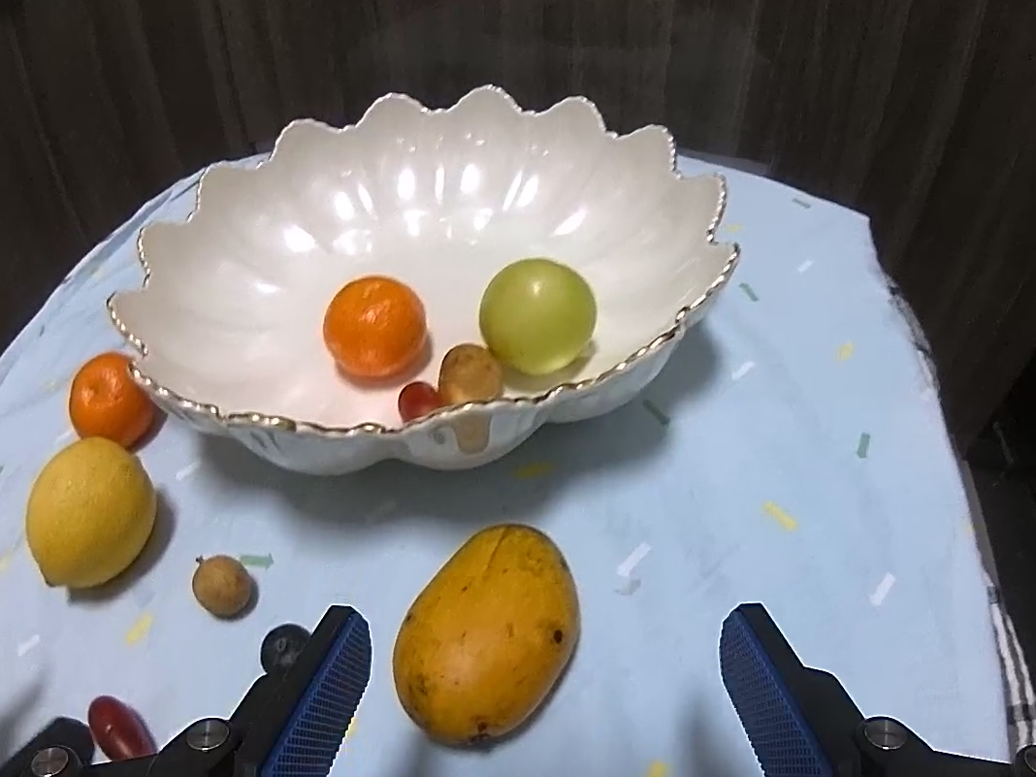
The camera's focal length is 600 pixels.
Looking at the picture, what's the actual width of the mango in centimeters? Just the number.
Answer: 5
Could you check which is nearer to the camera, the green fruit or the white scalloped bowl?
Answer: green fruit
Depth of the clothed table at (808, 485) from the viewer in centimeters? Just the number.
Answer: 22
What is the distance between the camera and the mango in centimeters? Just the number.
Answer: 16
